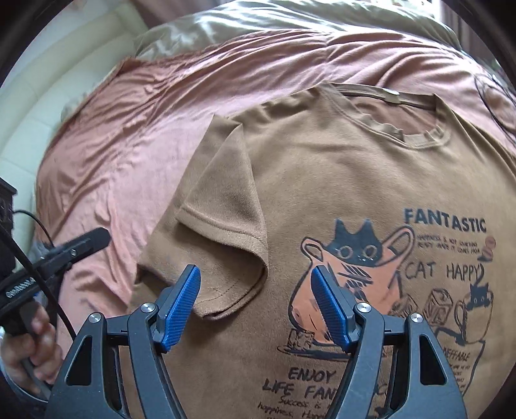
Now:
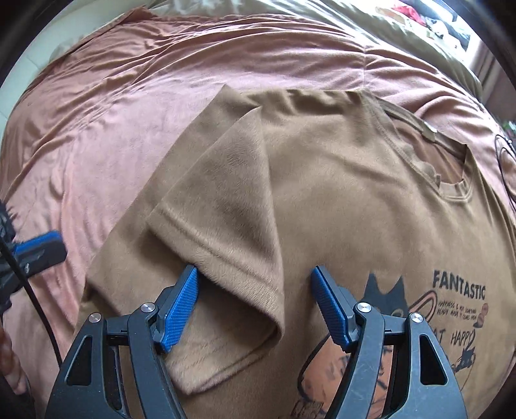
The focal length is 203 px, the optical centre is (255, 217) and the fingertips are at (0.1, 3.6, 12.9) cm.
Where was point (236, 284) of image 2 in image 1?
[236, 241]
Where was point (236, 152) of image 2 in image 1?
[227, 161]
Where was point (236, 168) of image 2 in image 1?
[229, 171]
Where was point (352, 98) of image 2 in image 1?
[313, 93]
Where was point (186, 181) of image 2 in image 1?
[198, 187]
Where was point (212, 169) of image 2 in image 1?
[213, 176]
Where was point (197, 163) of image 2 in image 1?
[203, 174]
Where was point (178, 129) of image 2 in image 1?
[189, 155]
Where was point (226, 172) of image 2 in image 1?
[222, 176]
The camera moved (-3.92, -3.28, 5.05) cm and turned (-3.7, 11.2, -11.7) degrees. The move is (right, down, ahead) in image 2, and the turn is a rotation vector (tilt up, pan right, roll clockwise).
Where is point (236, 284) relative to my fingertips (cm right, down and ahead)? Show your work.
Match in image 1: (236, 241)
Lens distortion: small
Without the rotation = (236, 241) rotated by (3.7, -11.2, 11.7) degrees = (192, 220)
Shift in y = 220 - 284 = -64 px
Pixels from centre = 220 - 217 = 3 px
Depth = (focal length * move down - pixels from centre * move ahead) / shift = (203 * (-3.28) - 3 * 5.05) / (-64) = (-665.84 - 15.15) / (-64) = -680.99 / (-64) = 10.6 cm
Right of the camera = (x - centre x) * depth / focal length = (236 - 255) * 10.6 / 203 = -1.0 cm
Down from the camera = (y - centre y) * depth / focal length = (284 - 217) * 10.6 / 203 = 3.5 cm
From the fingertips = (right, down, depth) - fingertips = (-1.0, 3.5, 10.6) - (0.1, 3.6, 12.9) = (-1.1, -0.1, -2.3) cm
Between the fingers? yes
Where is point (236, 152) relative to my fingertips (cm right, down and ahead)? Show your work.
Match in image 1: (227, 161)
Lens distortion: small
Without the rotation = (227, 161) rotated by (3.7, -11.2, 11.7) degrees = (199, 135)
Shift in x = 199 - 236 = -37 px
Pixels from centre = 199 - 255 = -56 px
Depth = (focal length * move right - pixels from centre * move ahead) / shift = (203 * (-3.92) - (-56) * 5.05) / (-37) = (-795.76 - (-282.8)) / (-37) = -512.96 / (-37) = 13.9 cm
Right of the camera ≈ -1.4 cm
Down from the camera ≈ -4.6 cm
From the fingertips = (right, down, depth) - fingertips = (-1.4, -4.6, 13.9) - (0.1, 3.6, 12.9) = (-1.5, -8.2, 1.0) cm
Between the fingers? no
